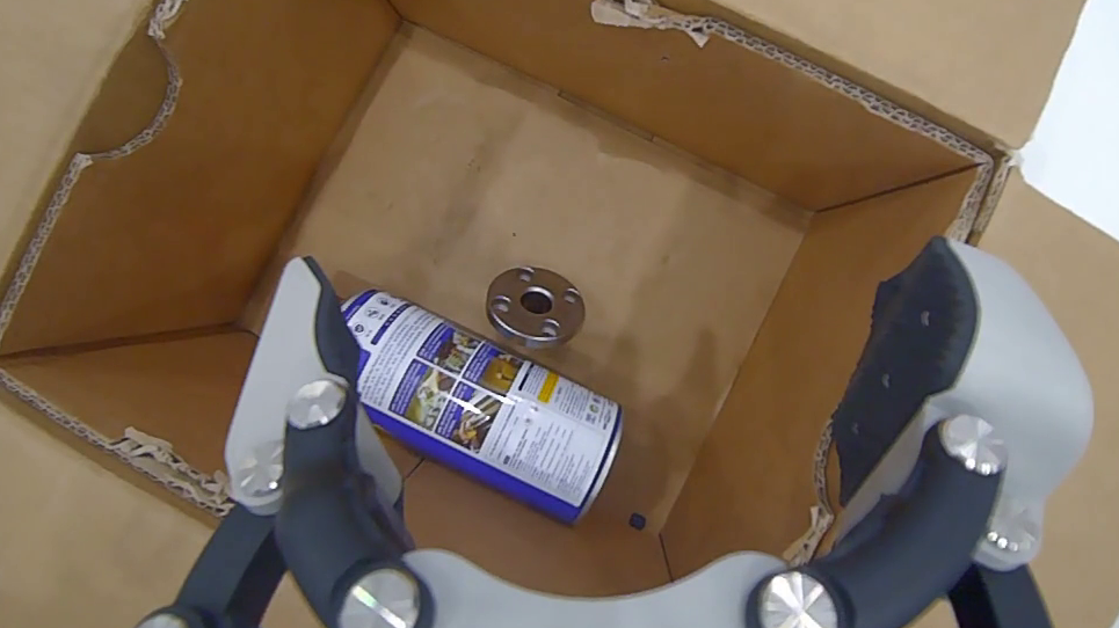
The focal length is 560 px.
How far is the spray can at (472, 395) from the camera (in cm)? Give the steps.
Physical size ≈ 6.1 cm
Opposite edges: (441, 461), (496, 346)
Apparent size = √((496 - 441)² + (461 - 346)²) = 127 px
Distance = focal length × physical size / apparent size = 560 × 6.1 / 127 = 26.9 cm
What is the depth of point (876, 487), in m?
0.077
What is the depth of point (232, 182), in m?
0.272
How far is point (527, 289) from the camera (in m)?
0.320
